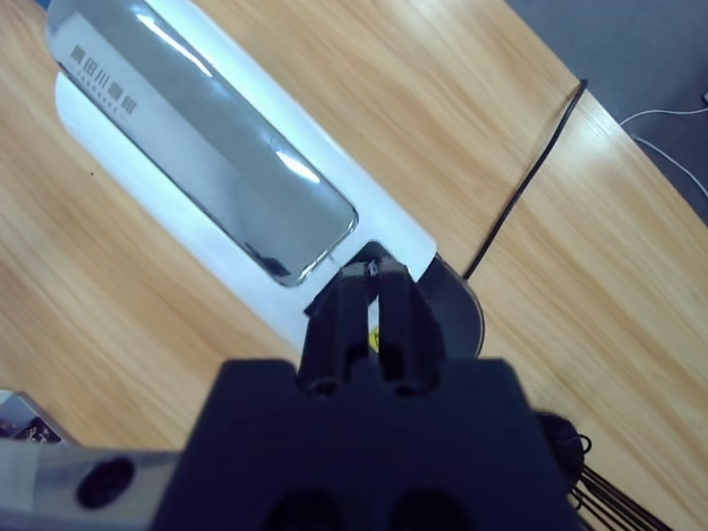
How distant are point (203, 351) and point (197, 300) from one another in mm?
55

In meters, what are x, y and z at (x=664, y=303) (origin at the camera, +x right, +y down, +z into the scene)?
(0.372, 0.046, 0.384)

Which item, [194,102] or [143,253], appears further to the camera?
[143,253]

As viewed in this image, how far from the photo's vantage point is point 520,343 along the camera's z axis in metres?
0.378

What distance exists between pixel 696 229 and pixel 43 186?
2.443 ft

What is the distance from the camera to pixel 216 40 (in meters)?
0.172

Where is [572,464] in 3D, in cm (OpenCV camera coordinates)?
(24.8, 22.6, 36.1)

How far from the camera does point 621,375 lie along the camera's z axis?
1.247ft

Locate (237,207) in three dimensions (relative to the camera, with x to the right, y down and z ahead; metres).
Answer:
(-0.053, -0.026, 0.155)

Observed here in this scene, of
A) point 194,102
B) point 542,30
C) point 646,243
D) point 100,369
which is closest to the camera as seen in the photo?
point 194,102

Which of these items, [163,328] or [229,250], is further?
[163,328]

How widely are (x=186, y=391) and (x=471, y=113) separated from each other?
1.443 ft

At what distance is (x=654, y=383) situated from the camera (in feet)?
1.250

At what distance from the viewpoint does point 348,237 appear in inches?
6.15

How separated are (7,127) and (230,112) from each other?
38.6cm

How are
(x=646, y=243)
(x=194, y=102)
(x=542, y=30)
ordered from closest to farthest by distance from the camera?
(x=194, y=102) → (x=646, y=243) → (x=542, y=30)

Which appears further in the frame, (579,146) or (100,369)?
(579,146)

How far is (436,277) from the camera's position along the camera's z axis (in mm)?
208

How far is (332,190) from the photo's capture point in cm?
16.0

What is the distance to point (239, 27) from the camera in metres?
0.379

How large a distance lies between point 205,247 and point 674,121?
1687 mm

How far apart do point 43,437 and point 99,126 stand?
348 millimetres

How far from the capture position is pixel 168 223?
17.2cm
